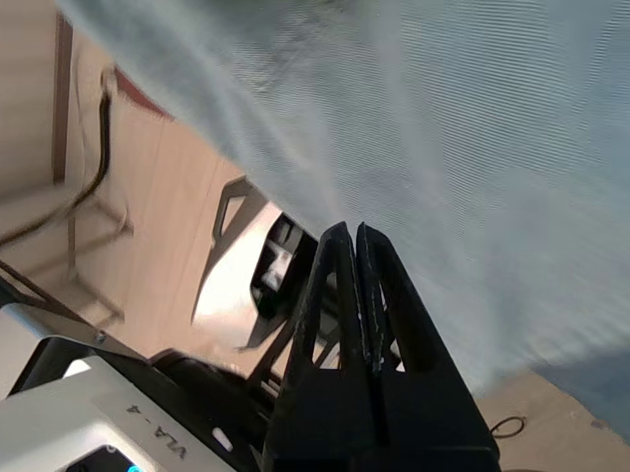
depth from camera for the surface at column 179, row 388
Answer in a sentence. The depth of the surface at column 179, row 388 is 40 cm.
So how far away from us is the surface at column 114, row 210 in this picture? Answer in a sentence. The camera sees the surface at column 114, row 210 at a depth of 146 cm.
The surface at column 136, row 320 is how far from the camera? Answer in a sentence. The range from the camera to the surface at column 136, row 320 is 162 cm.
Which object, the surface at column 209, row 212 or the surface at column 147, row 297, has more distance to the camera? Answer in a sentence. Depth comparison of the surface at column 209, row 212 and the surface at column 147, row 297: the farther is the surface at column 147, row 297.
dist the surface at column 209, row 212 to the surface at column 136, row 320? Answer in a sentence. The segment joining the surface at column 209, row 212 and the surface at column 136, row 320 has a length of 64 cm.
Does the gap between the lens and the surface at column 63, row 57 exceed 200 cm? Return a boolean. false
